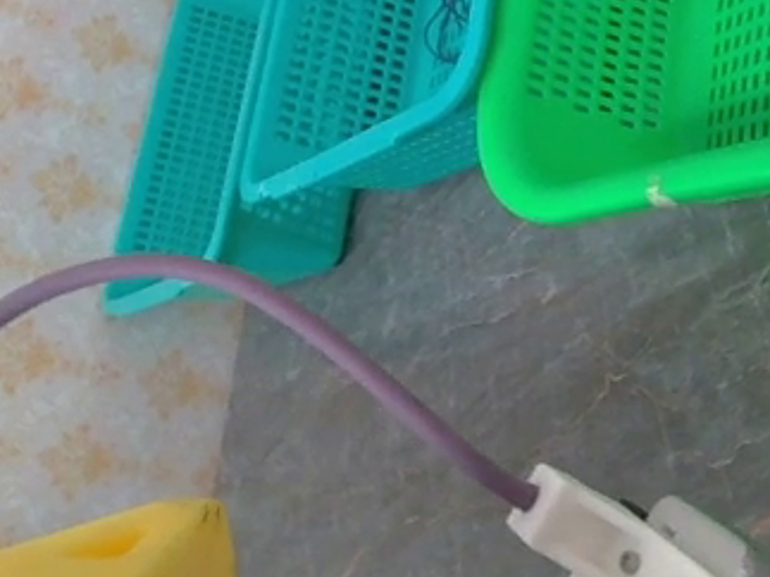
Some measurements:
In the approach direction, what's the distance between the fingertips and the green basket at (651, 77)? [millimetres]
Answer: roughly 349 mm
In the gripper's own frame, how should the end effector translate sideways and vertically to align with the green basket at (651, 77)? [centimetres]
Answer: right: 6.8 cm / down: 7.2 cm
